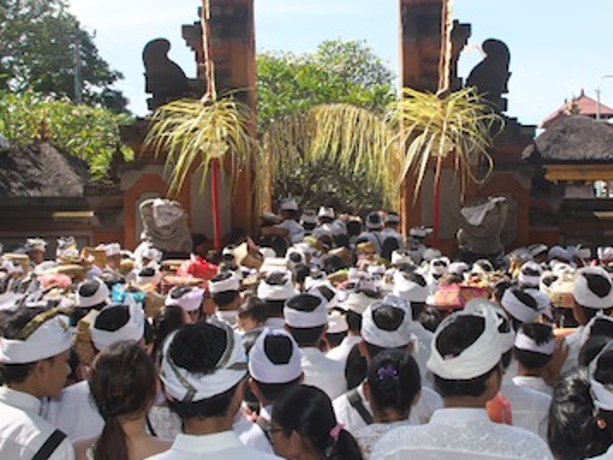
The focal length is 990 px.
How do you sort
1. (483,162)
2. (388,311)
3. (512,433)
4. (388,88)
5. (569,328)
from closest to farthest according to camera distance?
1. (512,433)
2. (388,311)
3. (569,328)
4. (483,162)
5. (388,88)

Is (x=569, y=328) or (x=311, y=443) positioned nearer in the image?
(x=311, y=443)

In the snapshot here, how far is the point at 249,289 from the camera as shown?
9.42m

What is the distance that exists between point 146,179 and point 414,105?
4474mm

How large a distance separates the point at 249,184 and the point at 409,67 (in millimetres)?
3142

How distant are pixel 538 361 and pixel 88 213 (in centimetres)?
1288

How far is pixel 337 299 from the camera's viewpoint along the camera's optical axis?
772 centimetres

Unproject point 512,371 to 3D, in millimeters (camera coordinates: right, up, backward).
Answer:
(1324, -910, -6351)

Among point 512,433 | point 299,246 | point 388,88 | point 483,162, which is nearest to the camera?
point 512,433

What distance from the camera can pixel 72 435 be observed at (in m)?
4.95

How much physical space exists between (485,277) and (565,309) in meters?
2.32

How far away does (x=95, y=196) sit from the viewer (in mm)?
16254

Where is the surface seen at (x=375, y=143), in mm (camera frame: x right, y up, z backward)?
(1013, 1279, -14568)

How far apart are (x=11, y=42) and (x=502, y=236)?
39272mm

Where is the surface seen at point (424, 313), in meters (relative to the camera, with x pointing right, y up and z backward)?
(0.85, -0.60, -7.12)

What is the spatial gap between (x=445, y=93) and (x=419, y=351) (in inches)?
344

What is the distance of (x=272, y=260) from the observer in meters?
11.1

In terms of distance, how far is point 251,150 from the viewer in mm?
14981

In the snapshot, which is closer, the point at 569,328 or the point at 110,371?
the point at 110,371

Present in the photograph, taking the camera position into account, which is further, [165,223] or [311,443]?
[165,223]

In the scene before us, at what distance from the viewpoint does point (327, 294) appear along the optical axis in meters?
7.67

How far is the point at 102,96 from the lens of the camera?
2328 inches

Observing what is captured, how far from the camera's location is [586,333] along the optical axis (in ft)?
20.1
